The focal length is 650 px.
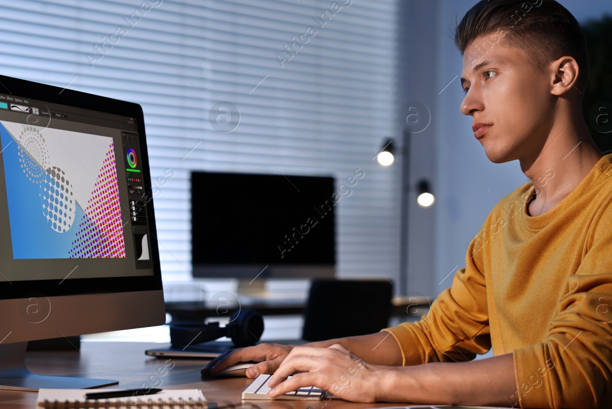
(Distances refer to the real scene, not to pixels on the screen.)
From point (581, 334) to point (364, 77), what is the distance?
13.2ft

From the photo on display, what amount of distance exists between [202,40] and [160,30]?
0.27 metres

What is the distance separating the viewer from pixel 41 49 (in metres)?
3.58

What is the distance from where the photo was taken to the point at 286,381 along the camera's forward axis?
0.96m

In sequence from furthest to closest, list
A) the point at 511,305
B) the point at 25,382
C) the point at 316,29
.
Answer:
the point at 316,29
the point at 511,305
the point at 25,382

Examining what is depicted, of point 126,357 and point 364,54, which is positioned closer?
point 126,357

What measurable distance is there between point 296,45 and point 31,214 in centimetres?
356

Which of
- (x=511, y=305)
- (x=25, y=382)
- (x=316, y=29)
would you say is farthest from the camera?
(x=316, y=29)

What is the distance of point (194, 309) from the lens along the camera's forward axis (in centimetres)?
295

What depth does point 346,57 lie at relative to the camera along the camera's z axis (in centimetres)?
469

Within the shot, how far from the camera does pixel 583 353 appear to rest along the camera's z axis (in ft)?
2.97

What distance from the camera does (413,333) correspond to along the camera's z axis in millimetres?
1414

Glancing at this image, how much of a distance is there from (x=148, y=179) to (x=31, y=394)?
1.69 ft

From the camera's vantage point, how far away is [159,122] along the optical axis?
395 cm

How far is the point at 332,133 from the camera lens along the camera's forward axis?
462 centimetres

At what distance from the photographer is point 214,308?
10.0ft

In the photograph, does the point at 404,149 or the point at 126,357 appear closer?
the point at 126,357

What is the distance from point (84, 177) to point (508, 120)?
837mm

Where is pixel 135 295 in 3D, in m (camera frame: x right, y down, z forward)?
(-0.34, 0.18, 1.30)

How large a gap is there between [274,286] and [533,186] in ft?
9.81

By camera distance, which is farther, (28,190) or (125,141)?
(125,141)

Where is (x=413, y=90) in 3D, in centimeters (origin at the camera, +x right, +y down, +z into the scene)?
(83, -88, 495)

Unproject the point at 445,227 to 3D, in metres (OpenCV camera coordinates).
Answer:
(1.05, 0.17, 4.86)
